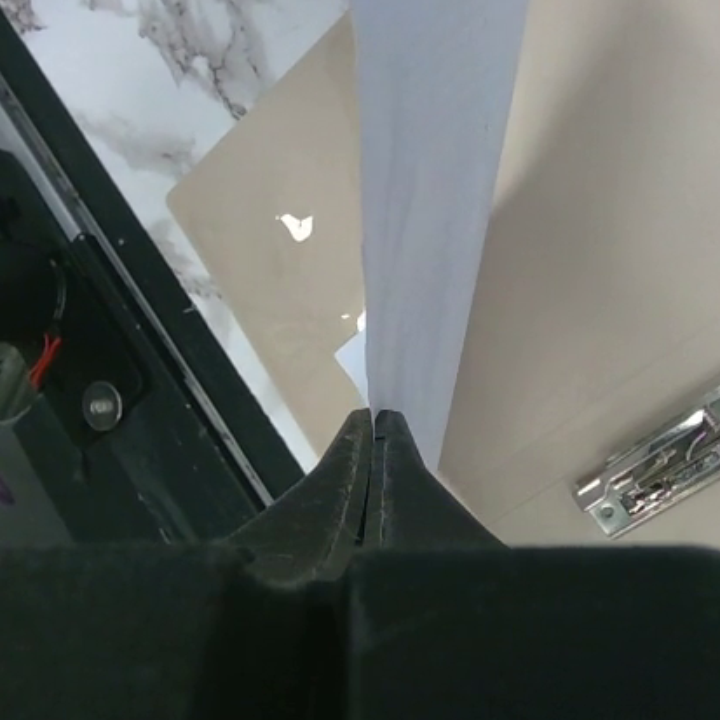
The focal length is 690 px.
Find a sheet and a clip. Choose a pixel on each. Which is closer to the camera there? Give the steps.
Sheet: at (436, 176), depth ≈ 16.0 cm
Clip: at (692, 445), depth ≈ 29.4 cm
Comparison: 16.0 < 29.4
Closer: sheet
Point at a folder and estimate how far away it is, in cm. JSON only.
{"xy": [663, 262], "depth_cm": 30.1}
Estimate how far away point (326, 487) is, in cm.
10.0
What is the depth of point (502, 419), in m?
0.328
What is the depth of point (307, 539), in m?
0.081
